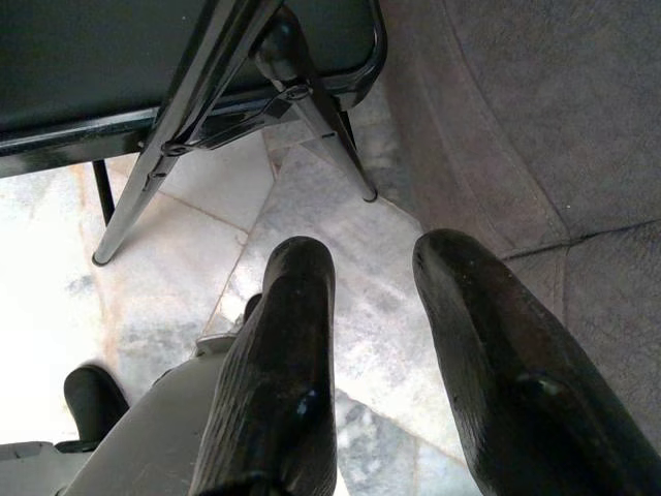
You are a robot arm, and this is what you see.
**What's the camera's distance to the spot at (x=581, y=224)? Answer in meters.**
0.258

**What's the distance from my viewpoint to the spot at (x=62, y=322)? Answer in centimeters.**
60.2

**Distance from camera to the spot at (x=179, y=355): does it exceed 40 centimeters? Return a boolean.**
true

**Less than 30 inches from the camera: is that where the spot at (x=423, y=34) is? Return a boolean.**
true

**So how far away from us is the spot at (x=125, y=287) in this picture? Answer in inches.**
24.2

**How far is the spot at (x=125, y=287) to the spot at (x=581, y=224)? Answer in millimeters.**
584

